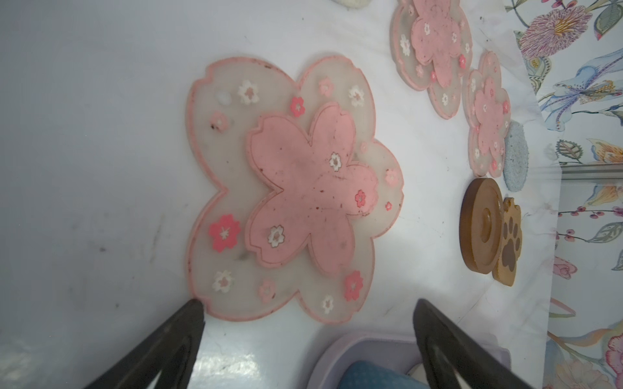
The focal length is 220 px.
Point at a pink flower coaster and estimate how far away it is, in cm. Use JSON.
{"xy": [293, 158], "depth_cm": 12.4}
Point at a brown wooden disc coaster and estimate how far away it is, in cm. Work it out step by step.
Pixel: (481, 222)
Edges: (477, 271), (485, 178)
Apparent size = √((485 − 477)² + (271 − 178)²) = 93 px
Physical size ≈ 10.2 cm
Depth = focal length × physical size / apparent size = 220 × 10.2 / 93 = 24.1 cm
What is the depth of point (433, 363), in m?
0.083
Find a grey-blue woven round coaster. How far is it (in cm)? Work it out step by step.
Pixel: (516, 157)
Edges: (514, 191), (517, 122)
Apparent size = √((517 − 514)² + (191 − 122)²) = 69 px
Physical size ≈ 10.4 cm
Depth = focal length × physical size / apparent size = 220 × 10.4 / 69 = 33.2 cm
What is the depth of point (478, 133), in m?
0.266
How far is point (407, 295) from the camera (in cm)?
19.0
